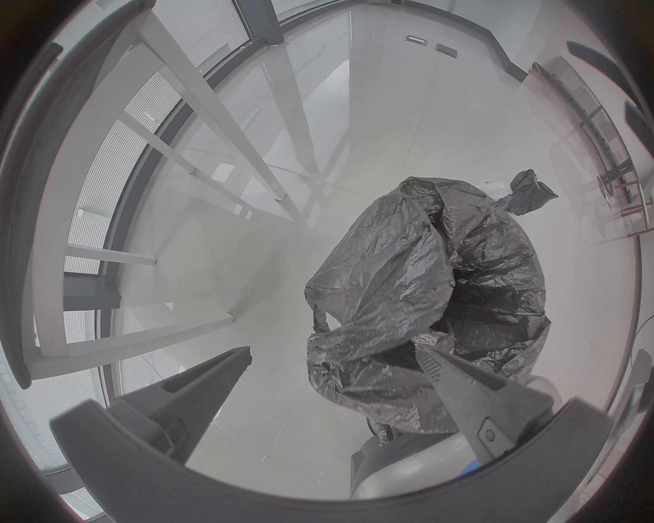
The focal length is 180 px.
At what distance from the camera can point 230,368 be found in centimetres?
7.5

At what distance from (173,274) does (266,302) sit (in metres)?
0.327

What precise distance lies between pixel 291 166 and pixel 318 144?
0.096 metres

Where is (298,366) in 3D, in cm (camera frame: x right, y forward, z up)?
(-6.4, 36.5, -24.0)

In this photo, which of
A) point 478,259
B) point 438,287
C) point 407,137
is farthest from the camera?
point 407,137

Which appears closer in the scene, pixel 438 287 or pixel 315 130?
pixel 438 287

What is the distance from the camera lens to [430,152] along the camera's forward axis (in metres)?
0.382

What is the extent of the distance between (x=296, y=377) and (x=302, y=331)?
0.119m

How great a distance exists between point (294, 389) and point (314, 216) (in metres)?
0.411

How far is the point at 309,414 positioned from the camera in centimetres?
35.0

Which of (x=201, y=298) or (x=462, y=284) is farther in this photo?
(x=201, y=298)

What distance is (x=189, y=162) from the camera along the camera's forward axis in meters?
0.469

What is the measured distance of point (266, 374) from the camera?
1.217 feet

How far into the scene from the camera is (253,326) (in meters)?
0.386

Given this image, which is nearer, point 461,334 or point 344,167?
point 461,334

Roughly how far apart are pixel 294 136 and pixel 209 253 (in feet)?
1.310

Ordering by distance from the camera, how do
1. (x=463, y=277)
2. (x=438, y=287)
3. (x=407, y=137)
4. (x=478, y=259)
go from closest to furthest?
1. (x=438, y=287)
2. (x=478, y=259)
3. (x=463, y=277)
4. (x=407, y=137)

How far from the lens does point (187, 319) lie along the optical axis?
405mm

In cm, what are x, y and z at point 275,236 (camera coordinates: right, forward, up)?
(-12.0, 40.2, 6.1)

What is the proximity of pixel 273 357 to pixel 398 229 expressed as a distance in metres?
0.397

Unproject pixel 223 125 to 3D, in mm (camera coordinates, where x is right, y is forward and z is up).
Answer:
(-132, 172, 177)

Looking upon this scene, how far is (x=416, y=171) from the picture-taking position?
0.381 metres

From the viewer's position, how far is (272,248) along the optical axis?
400 millimetres
